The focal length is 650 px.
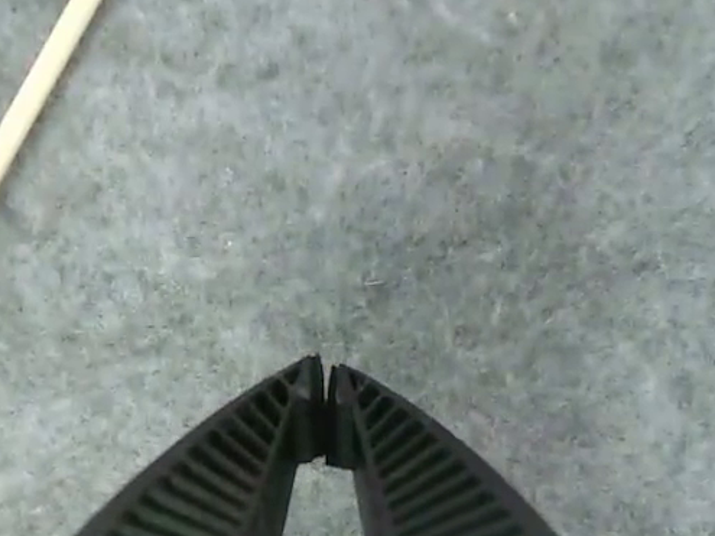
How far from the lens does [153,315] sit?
0.526 feet

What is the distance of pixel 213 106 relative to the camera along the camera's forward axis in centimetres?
16.3

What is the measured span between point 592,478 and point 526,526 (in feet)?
0.275

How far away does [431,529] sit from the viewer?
0.290 ft

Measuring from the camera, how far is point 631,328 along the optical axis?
0.537 feet

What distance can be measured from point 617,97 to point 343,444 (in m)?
0.111

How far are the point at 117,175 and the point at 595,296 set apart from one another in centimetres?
12.2

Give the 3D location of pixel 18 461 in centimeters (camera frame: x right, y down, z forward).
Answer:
(-8.2, 4.7, 15.9)

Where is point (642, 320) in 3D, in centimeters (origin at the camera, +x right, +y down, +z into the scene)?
(7.1, 1.3, 16.4)

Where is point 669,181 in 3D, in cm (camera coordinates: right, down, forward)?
(7.8, -2.2, 16.5)

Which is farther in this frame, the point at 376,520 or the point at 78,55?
the point at 78,55

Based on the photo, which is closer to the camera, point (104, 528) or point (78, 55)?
point (104, 528)

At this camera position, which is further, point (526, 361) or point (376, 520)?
point (526, 361)

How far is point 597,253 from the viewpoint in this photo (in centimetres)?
16.4

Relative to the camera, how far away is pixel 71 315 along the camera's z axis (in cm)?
16.0

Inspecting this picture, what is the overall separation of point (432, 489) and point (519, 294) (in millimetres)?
77

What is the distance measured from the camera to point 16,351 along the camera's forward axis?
15.9 centimetres

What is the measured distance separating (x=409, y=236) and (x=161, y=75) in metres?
0.073

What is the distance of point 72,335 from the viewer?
0.525 ft

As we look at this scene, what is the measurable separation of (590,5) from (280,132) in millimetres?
84

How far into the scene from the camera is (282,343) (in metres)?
0.161
